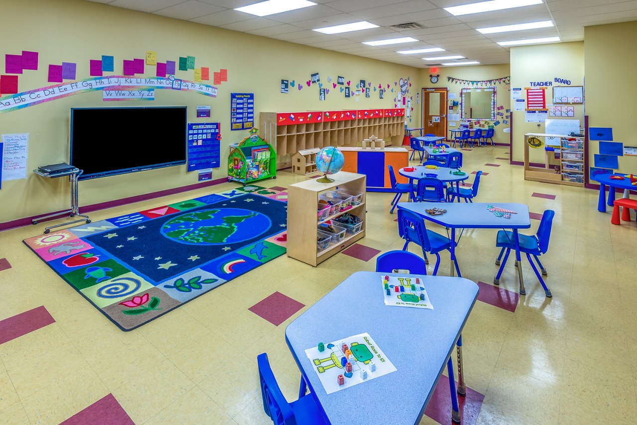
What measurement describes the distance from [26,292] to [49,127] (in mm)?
2763

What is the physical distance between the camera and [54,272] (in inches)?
144

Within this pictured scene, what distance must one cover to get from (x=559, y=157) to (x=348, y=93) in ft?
19.0

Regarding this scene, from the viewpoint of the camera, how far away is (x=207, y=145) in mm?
7043

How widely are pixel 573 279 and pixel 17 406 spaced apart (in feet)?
14.8

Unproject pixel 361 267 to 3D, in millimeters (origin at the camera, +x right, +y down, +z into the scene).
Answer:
(462, 587, 3869)

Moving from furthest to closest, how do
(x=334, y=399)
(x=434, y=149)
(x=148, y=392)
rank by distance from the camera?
1. (x=434, y=149)
2. (x=148, y=392)
3. (x=334, y=399)

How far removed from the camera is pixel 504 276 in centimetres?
364

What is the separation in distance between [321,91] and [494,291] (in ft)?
25.4

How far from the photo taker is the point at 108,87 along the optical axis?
546cm

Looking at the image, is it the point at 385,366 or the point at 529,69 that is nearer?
the point at 385,366

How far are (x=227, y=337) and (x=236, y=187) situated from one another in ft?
15.9

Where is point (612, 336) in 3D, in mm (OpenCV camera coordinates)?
(2176, 920, 2668)

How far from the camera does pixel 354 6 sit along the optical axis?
5.30 m

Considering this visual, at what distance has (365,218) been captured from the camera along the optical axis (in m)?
4.87

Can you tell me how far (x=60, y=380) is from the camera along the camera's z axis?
2271mm

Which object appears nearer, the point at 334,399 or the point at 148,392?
the point at 334,399

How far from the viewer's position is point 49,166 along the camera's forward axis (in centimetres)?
488

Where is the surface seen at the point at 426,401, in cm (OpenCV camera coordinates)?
(37, 65, 123)

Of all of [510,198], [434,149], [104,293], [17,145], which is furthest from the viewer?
[434,149]

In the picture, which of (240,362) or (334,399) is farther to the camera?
(240,362)

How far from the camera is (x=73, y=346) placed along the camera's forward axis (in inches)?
102

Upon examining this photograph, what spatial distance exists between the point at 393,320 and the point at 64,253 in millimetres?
3999
